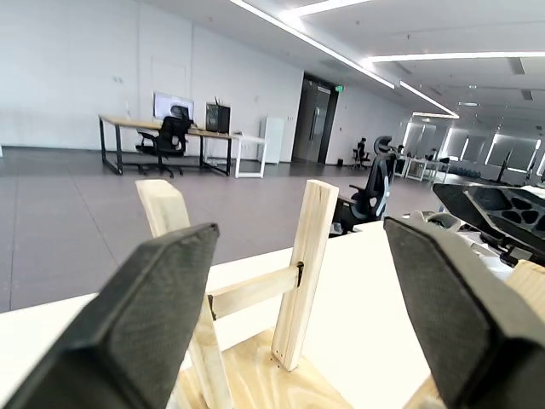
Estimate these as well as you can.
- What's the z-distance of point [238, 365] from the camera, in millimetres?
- I'd say 278 mm.
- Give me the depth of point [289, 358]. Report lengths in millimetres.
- Estimated at 281 mm.
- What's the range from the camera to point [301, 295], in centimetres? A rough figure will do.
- The depth is 26 cm.
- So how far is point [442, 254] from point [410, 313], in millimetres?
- About 24 mm, straight-line.
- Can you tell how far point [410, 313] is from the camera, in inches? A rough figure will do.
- Somewhere near 3 in.
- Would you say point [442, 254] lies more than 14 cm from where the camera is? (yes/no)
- No
